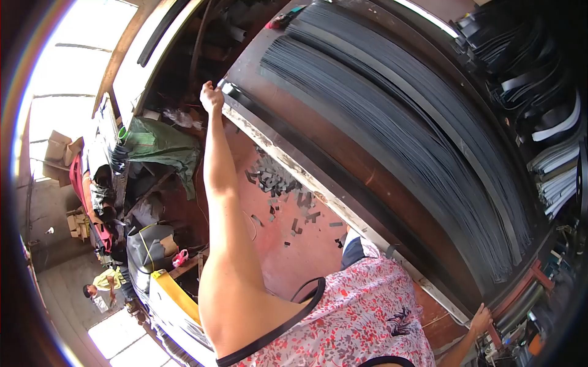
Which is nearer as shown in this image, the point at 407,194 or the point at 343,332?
the point at 343,332

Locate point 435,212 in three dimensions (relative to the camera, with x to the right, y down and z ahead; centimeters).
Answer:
(38.8, 8.4, 45.8)

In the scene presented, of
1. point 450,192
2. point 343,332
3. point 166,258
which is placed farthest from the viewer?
point 166,258

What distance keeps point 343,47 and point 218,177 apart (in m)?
0.49

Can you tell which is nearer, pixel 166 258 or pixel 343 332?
pixel 343 332

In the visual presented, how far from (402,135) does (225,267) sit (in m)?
0.50

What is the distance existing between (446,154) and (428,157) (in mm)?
64

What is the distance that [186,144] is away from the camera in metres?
1.43

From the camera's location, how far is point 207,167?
353 millimetres

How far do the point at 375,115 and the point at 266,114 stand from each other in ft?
1.00

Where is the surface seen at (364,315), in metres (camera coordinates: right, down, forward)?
(0.085, 0.185, 0.208)

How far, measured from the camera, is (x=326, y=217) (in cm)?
141.6

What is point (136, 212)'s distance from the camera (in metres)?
1.59

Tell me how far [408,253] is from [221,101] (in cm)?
72.1

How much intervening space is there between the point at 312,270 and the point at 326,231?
1.227 feet

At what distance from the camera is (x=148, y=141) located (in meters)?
1.17

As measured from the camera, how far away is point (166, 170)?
160.3cm

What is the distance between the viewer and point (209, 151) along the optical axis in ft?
1.23

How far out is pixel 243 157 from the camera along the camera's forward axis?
1.55 metres

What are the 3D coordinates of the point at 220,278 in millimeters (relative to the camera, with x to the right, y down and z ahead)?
(-92, 104, 173)

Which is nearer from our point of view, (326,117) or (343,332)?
(343,332)

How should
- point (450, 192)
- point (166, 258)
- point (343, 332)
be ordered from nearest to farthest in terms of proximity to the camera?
1. point (343, 332)
2. point (450, 192)
3. point (166, 258)

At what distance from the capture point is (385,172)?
1.624ft
